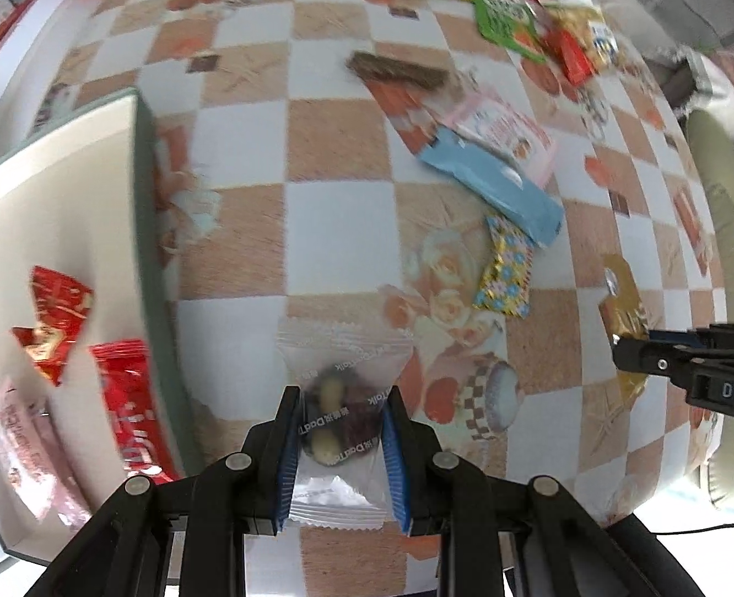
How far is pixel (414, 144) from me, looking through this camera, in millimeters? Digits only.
203

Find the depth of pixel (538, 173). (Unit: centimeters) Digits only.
20.0

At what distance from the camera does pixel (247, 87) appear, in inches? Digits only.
7.6

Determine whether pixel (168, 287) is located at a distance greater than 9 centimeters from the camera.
Yes.

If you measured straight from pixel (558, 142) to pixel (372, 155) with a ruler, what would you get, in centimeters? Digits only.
16.2

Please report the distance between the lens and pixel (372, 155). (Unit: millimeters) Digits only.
198

